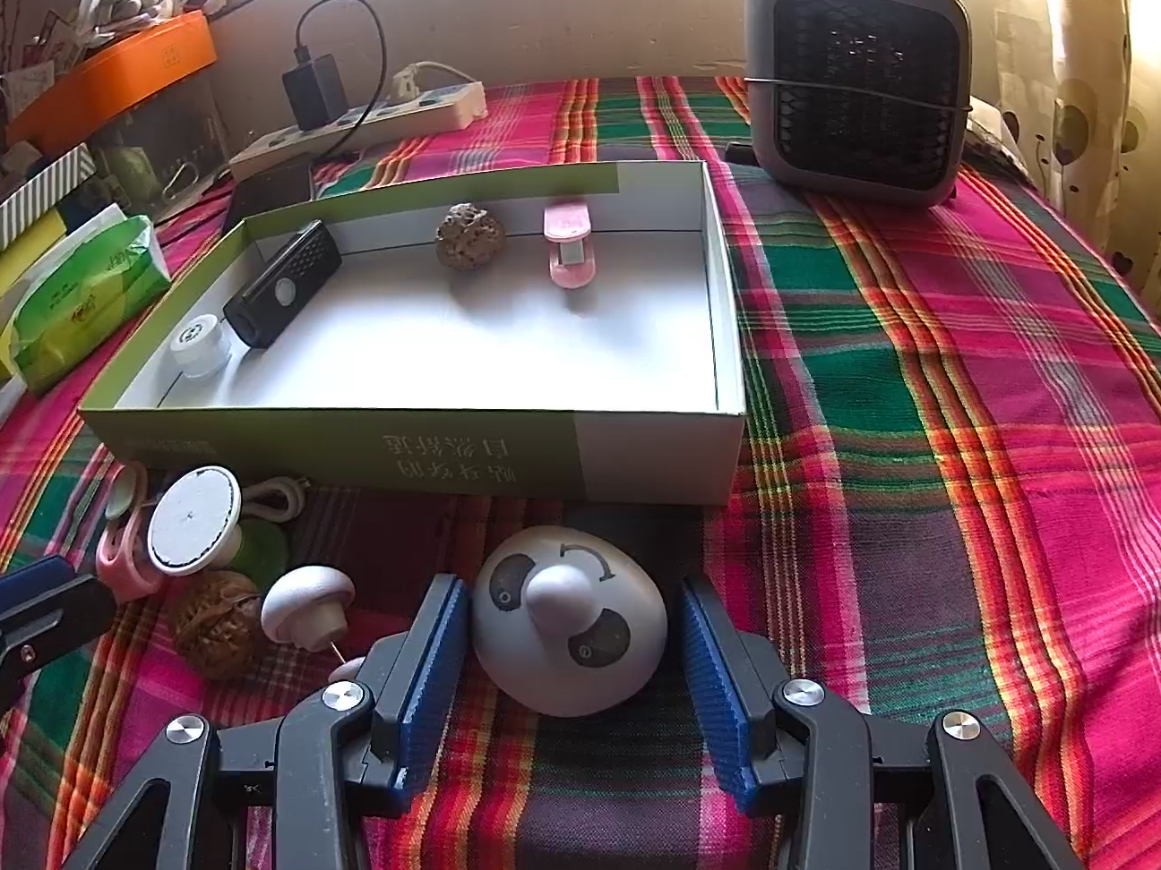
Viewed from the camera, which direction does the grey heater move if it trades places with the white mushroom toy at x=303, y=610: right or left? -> left
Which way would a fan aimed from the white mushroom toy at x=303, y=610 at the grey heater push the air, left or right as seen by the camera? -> right
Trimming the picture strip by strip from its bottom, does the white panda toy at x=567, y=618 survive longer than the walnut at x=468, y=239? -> no
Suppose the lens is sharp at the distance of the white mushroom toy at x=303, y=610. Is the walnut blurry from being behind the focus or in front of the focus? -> behind the focus
